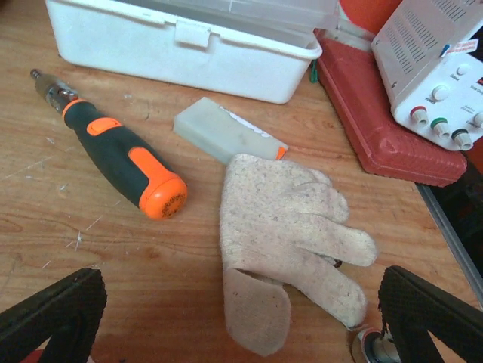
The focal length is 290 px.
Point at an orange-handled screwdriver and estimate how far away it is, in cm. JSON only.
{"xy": [120, 159], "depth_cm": 19.2}
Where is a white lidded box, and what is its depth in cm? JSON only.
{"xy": [181, 38], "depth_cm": 26.8}
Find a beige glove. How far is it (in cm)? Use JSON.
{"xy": [291, 228], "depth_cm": 21.0}
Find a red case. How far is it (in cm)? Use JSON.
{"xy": [393, 128], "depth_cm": 29.6}
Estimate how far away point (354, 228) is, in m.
0.234
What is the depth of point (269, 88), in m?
0.324
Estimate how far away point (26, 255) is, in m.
0.170
